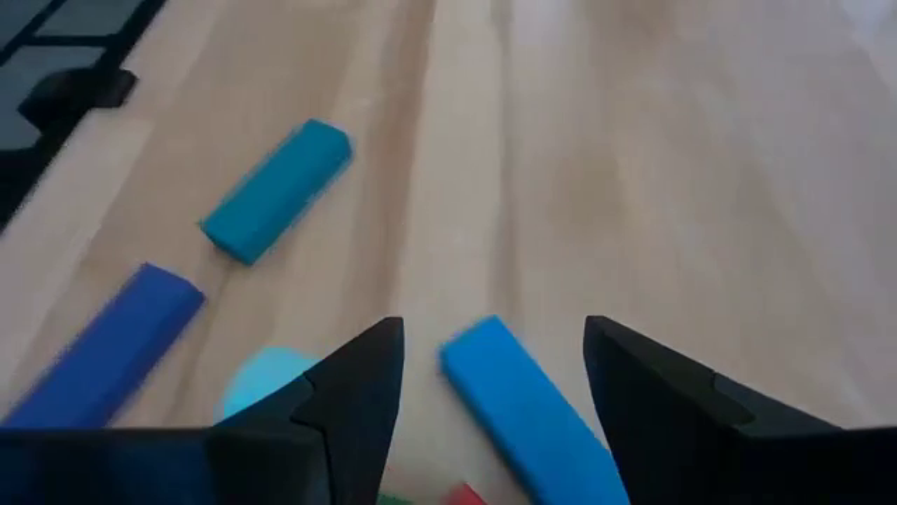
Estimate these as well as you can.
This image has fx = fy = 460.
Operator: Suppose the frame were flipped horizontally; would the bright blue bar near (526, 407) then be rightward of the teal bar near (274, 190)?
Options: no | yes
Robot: no
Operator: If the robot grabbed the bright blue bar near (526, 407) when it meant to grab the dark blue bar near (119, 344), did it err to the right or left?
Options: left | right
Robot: right
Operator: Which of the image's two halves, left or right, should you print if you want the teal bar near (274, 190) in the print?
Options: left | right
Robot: left
